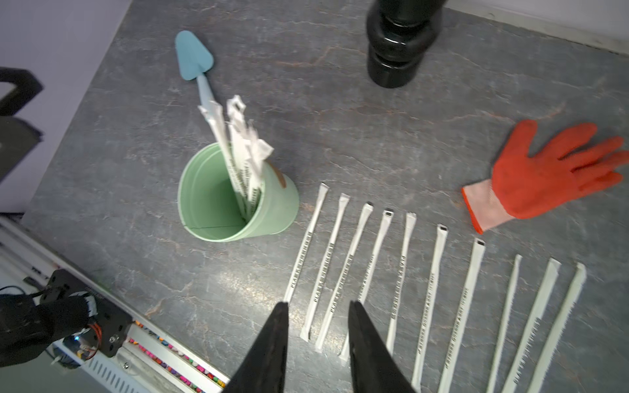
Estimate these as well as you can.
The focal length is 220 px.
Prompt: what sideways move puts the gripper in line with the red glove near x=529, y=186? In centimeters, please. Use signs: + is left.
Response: -31.2

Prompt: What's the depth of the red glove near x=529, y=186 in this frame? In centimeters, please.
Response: 32.4

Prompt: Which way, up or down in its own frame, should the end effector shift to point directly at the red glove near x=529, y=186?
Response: down

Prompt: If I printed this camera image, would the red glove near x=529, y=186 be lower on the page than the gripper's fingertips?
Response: no

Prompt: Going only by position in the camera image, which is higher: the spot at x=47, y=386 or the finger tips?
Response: the finger tips

